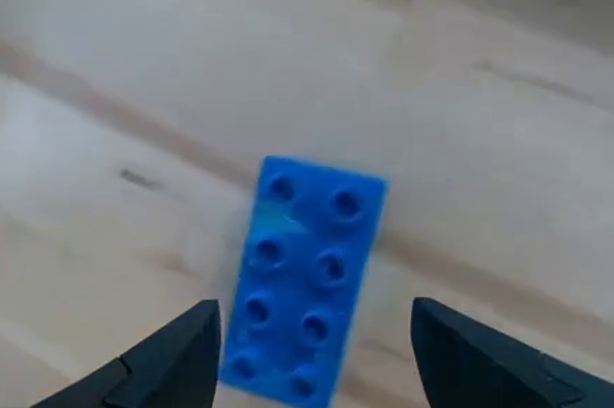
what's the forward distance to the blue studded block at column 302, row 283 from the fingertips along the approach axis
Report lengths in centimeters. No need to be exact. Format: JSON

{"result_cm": 1}

